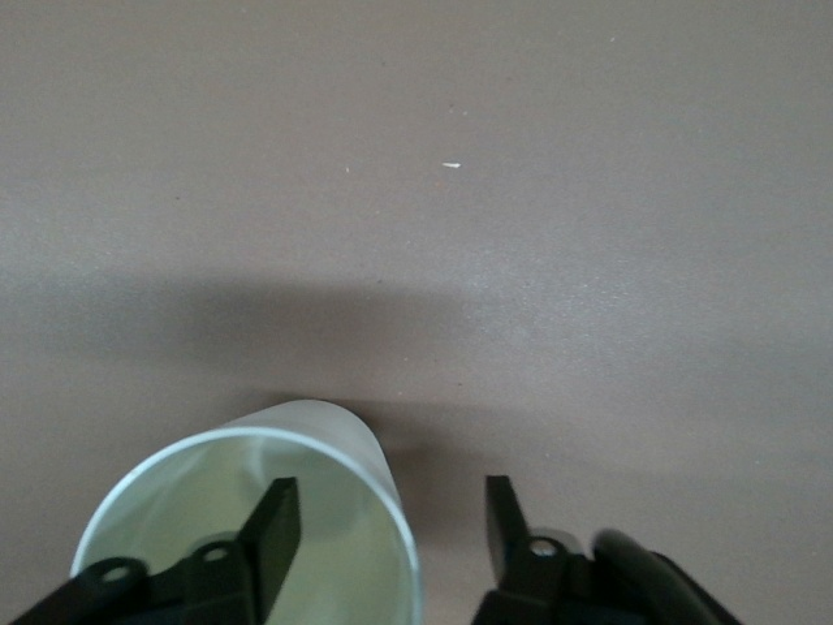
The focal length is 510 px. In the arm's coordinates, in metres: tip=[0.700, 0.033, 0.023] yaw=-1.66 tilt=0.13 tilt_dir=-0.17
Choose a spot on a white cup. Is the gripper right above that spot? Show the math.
White cup: at (354, 573)
Where the gripper would land: (389, 476)
Offset right in the picture: about -0.012 m
Offset up in the picture: about -0.030 m
Picture right, in the arm's axes = (cos(yaw), sin(yaw)) = (cos(-1.66), sin(-1.66)) = (-0.089, -0.996)
Picture up, in the arm's axes = (-sin(yaw), cos(yaw)) = (0.996, -0.089)
Move = offset right * picture right + offset up * picture up = -0.012 * (-0.089, -0.996) + (-0.030) * (0.996, -0.089) = (-0.029, 0.015) m
New position = tip + move = (0.700, 0.033) + (-0.029, 0.015) = (0.671, 0.048) m
Length of the move = sqrt((-0.029)^2 + 0.015^2) = 0.033 m
Lined up (within 0.02 m)? 0.033 >= 0.02, so no
